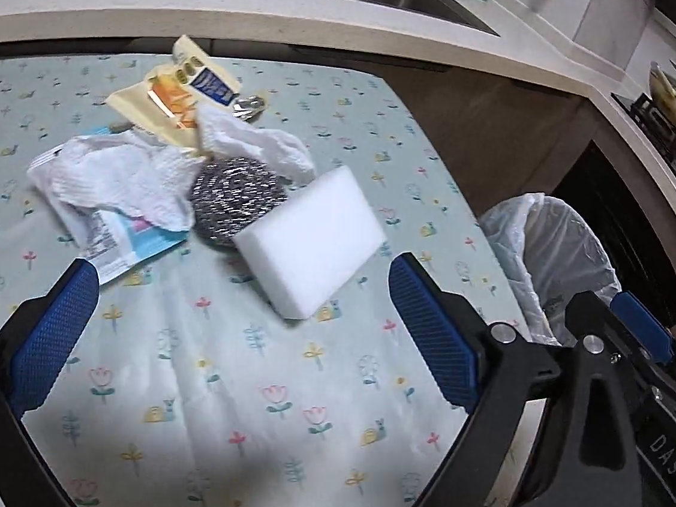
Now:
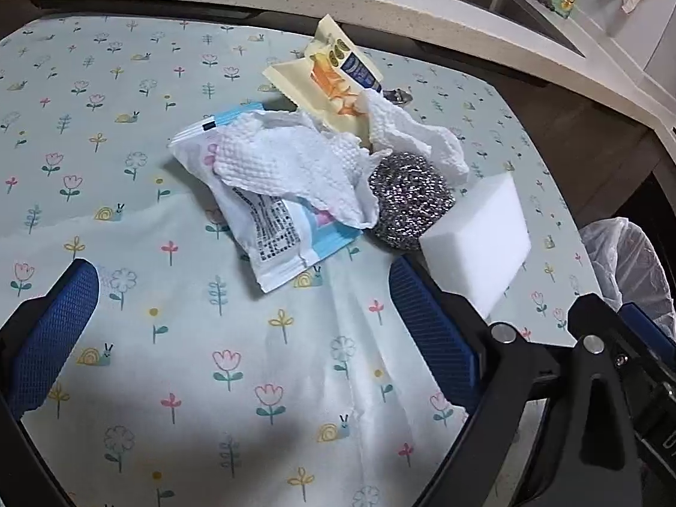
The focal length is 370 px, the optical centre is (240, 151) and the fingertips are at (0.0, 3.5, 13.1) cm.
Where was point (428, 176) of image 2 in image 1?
[254, 177]
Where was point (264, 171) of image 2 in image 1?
[84, 187]
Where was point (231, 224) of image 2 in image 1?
[72, 234]
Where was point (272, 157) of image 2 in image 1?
[92, 174]
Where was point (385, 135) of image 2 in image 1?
[216, 143]
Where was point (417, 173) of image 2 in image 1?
[241, 175]
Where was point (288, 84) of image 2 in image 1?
[129, 106]
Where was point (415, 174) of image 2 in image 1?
[239, 177]
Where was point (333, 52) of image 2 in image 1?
[182, 70]
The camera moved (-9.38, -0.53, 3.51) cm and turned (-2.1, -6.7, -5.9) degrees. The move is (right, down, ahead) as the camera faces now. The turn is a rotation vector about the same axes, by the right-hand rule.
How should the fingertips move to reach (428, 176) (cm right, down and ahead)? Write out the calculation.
In image 1: (254, 177)
Lens distortion: too large to triangulate
Depth ~ 24.0 cm
Right of the camera ~ 13.4 cm
Down from the camera ~ 1.8 cm
Offset = (right, down, depth) - fingertips = (13.4, 1.8, 24.0) - (0.0, 3.5, 13.1) = (13.4, -1.7, 10.9) cm
Would closing now pinch that exact spot? no
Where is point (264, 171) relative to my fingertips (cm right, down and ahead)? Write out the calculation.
In image 1: (84, 187)
Lens distortion: too large to triangulate
Depth ~ 21.3 cm
Right of the camera = (x - centre x) * depth / focal length = (264 - 240) * 21.3 / 370 = 1.4 cm
Down from the camera = (y - centre y) * depth / focal length = (171 - 151) * 21.3 / 370 = 1.2 cm
Offset = (right, down, depth) - fingertips = (1.4, 1.2, 21.3) - (0.0, 3.5, 13.1) = (1.4, -2.3, 8.2) cm
Would closing now pinch that exact spot? no
